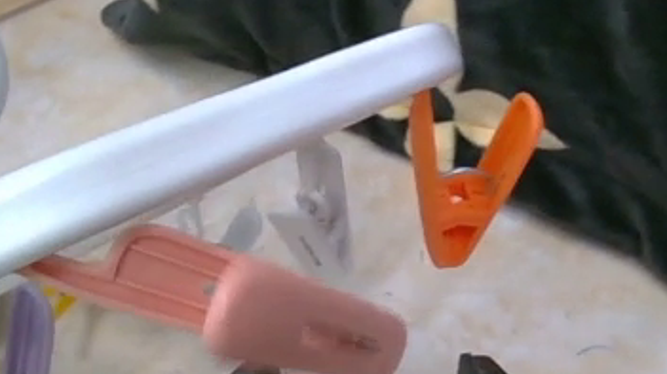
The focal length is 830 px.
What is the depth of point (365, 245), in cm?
45.2
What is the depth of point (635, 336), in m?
0.41
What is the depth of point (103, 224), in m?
0.12
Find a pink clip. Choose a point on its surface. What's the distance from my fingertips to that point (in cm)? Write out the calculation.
Where the fingertips would meet: at (372, 370), depth ≈ 14.9 cm
Pink clip: at (278, 321), depth ≈ 13.1 cm
Forward = object depth − fingertip depth = 13.1 − 14.9 = -1.8 cm
Right of the fingertips ≈ -1.4 cm
Down from the fingertips ≈ -1.0 cm
Total distance = √(forward² + right² + down²) = √((-1.8)² + (-1.4)² + (-1.0)²) = 2.5 cm
